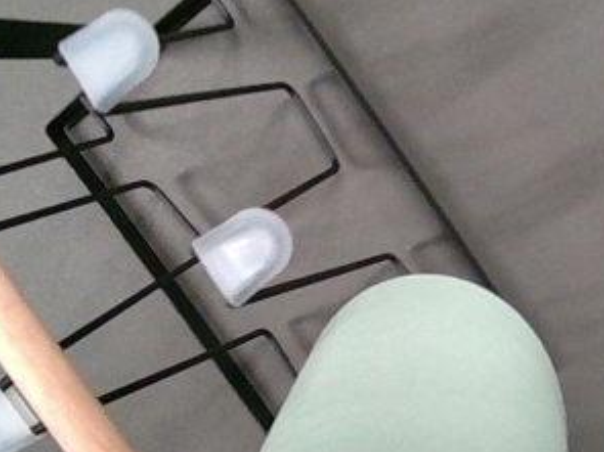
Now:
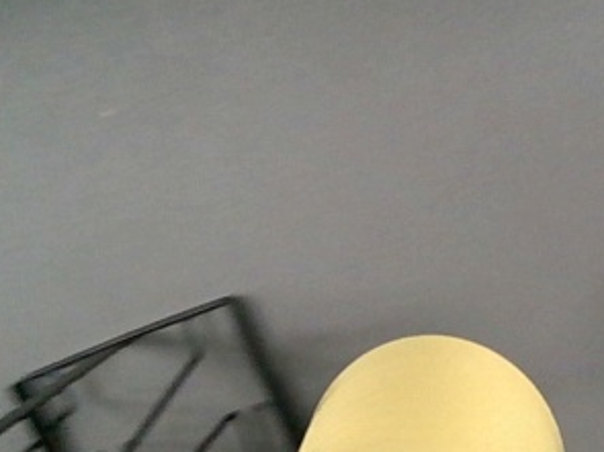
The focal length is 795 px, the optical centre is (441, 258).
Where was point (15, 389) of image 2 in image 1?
[54, 130]
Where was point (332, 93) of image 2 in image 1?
out of view
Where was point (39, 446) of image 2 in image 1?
[93, 197]
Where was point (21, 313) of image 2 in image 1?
hidden
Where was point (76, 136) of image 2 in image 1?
out of view
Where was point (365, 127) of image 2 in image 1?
out of view
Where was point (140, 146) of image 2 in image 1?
out of view
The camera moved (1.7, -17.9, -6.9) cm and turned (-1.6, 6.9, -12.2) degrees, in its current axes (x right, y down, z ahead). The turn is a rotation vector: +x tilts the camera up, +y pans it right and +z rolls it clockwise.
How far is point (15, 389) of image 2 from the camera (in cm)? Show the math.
Same point in image 1: (54, 130)
Lens distortion: small
Without the rotation = (54, 130) rotated by (1.6, -6.9, 12.2) degrees = (-33, 2)
Shift in y = 2 − 389 = -387 px
Pixels from centre = 2 − 258 = -256 px
Depth = (focal length × move down − pixels from centre × move ahead) / shift = (795 × (-17.9) − (-256) × (-6.9)) / (-387) = (-14230.5 − 1766.4) / (-387) = -15996.9 / (-387) = 41.3 cm
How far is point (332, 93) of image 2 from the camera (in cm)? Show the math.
Same point in image 1: out of view, so can't triangulate
Estimated depth ≈ 37.1 cm
